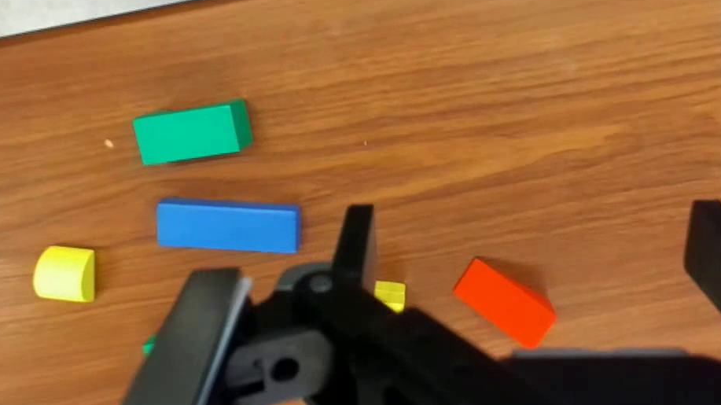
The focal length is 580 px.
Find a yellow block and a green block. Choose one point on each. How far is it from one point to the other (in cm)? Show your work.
Yellow block: pixel (64, 266), depth ≈ 38.3 cm
Green block: pixel (207, 131), depth ≈ 34.8 cm
Gap across the image ≈ 14.0 cm
Depth gap = 38.3 - 34.8 = 3.5 cm
Distance = √(gap across the image² + depth gap²) = √(14.0² + 3.5²) = 14.4 cm
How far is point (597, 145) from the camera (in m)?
0.38
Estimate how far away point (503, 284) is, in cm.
38.7
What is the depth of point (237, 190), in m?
0.39
